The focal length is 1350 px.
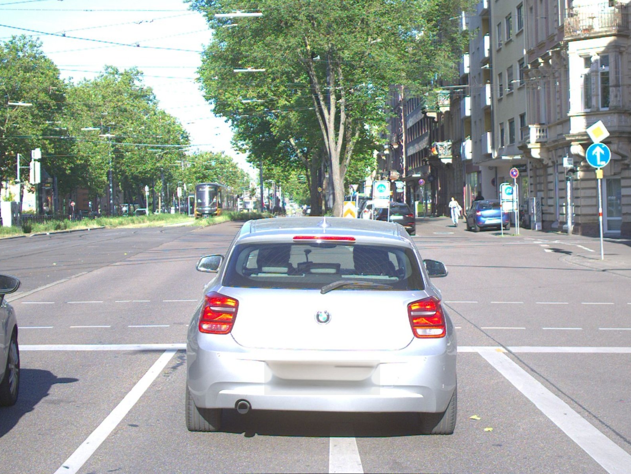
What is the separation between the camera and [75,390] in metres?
11.1

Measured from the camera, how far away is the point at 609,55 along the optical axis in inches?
2052

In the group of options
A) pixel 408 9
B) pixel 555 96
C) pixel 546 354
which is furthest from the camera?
pixel 408 9

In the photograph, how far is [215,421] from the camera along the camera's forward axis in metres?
8.75

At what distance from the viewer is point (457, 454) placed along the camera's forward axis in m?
8.33

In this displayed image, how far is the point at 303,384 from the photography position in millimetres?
8315

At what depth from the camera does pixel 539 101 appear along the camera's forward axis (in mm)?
66319

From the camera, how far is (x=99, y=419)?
9.55m

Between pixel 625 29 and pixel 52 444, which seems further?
pixel 625 29

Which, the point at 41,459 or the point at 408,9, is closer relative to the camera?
the point at 41,459

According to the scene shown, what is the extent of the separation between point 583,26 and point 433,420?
45.9 meters

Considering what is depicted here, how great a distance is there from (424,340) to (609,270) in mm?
21970

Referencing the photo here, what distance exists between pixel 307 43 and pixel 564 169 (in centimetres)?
1396

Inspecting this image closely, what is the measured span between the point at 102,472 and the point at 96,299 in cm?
1302

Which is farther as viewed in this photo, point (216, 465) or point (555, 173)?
point (555, 173)

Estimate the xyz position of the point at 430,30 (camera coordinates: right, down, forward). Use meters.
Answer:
(5.64, -10.08, 66.28)

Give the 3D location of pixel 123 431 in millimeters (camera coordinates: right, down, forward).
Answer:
(-1282, 1287, 9039)

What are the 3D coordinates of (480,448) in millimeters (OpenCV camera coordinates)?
(1055, 1346, 8651)

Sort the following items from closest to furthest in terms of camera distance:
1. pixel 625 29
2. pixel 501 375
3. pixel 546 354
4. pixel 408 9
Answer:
pixel 501 375, pixel 546 354, pixel 625 29, pixel 408 9

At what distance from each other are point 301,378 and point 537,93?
6099 centimetres

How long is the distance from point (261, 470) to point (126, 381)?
12.6ft

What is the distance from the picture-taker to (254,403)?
27.0 feet

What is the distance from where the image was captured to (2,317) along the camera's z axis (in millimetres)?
9147
